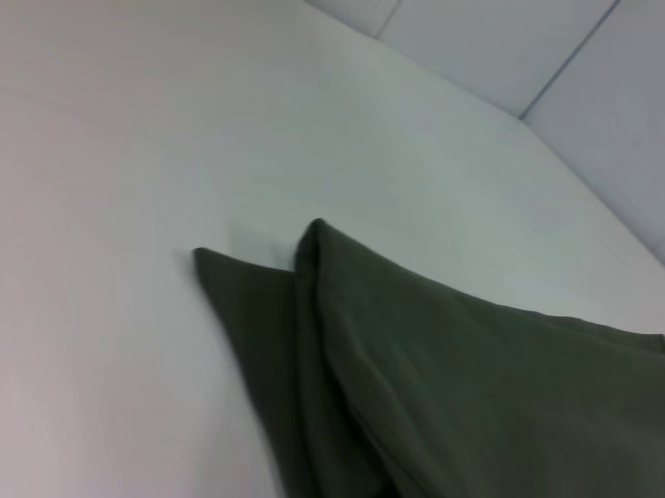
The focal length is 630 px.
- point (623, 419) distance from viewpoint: 449 mm
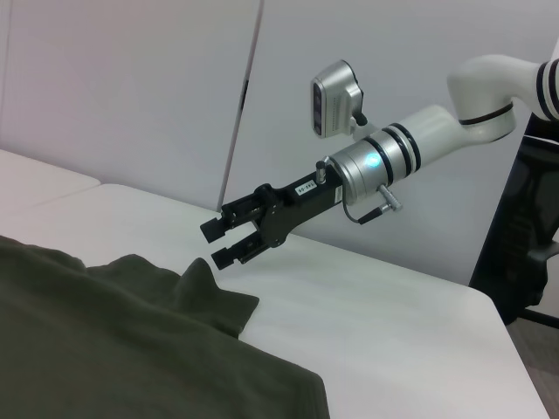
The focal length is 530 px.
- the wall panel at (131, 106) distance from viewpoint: 831 mm
